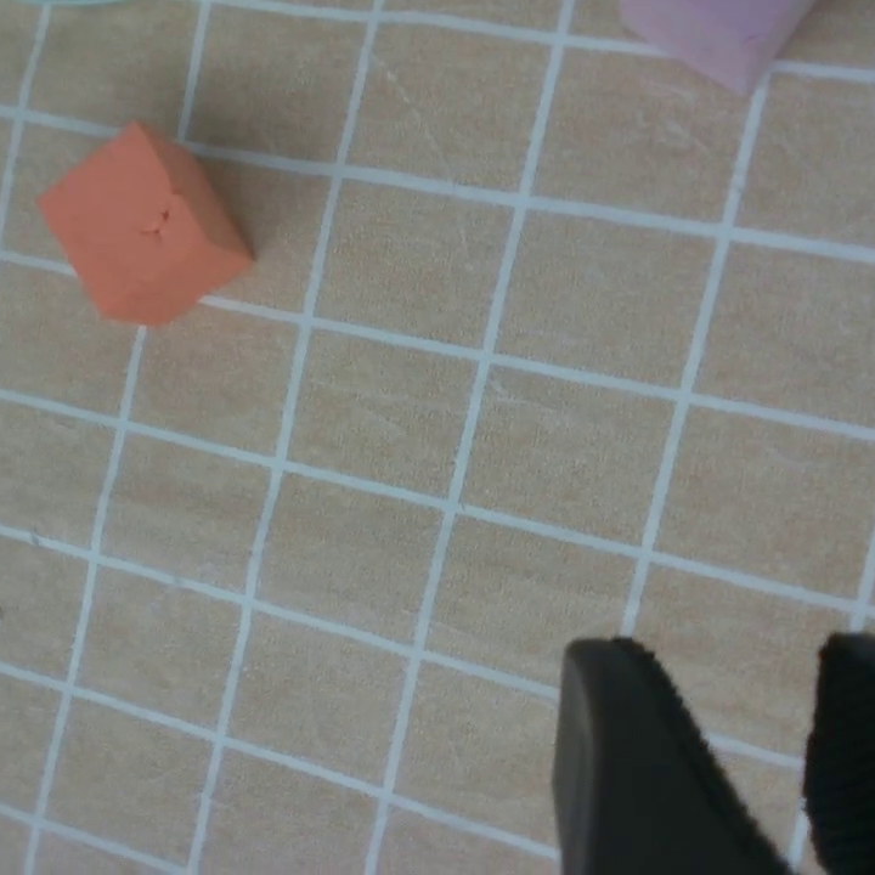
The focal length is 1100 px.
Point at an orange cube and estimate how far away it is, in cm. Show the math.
Pixel: (140, 224)
Edges: (95, 151), (192, 307)
Apparent size = √((192 - 95)² + (307 - 151)²) = 184 px
Real size ≈ 4.8 cm
Distance from the camera = focal length × real size / apparent size = 1100 × 4.8 / 184 = 28.7 cm
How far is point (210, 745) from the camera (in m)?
0.31
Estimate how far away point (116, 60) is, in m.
0.31
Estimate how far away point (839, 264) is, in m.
0.26
